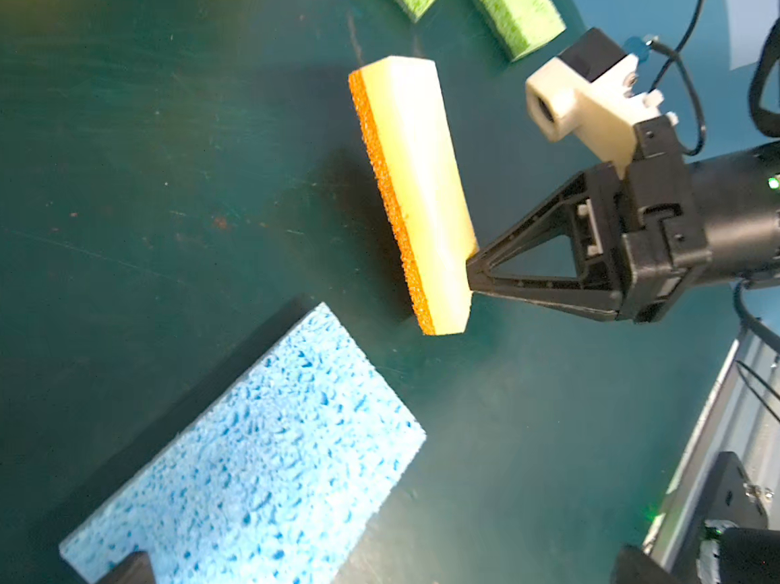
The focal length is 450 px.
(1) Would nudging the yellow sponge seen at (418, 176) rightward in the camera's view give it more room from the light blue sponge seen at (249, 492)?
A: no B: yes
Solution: B
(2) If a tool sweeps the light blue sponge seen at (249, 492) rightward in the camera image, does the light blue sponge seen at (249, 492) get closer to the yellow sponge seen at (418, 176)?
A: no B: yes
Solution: B
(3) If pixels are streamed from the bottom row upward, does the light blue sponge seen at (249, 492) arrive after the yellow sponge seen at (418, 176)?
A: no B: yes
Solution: A
